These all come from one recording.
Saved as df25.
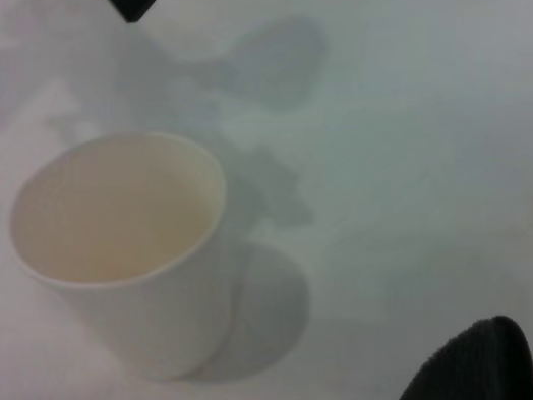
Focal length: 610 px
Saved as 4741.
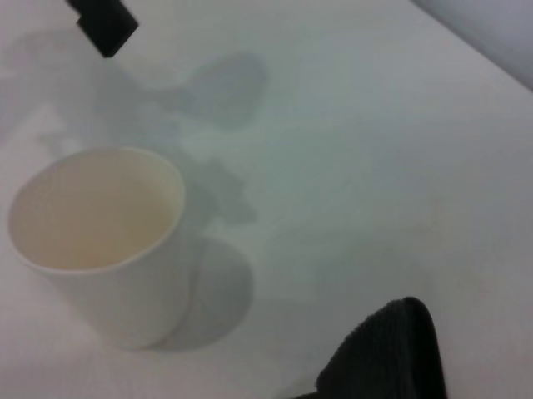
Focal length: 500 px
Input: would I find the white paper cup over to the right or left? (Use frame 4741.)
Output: left
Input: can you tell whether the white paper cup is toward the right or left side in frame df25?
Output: left
